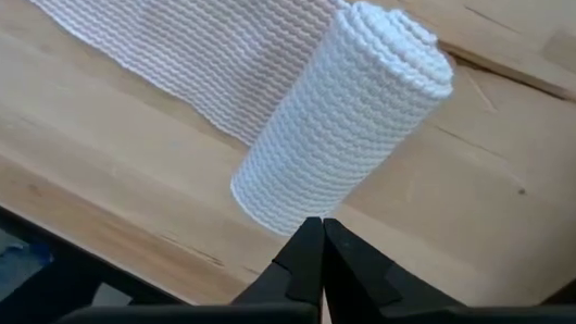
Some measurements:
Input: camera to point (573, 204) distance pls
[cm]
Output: 14.0 centimetres
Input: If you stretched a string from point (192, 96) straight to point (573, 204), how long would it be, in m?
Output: 0.168 metres
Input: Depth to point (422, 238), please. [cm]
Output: 16.8 centimetres
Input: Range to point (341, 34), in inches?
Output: 4.4 inches
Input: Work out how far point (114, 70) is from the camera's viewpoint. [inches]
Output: 6.7 inches
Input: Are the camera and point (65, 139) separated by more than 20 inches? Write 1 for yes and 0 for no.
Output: 0
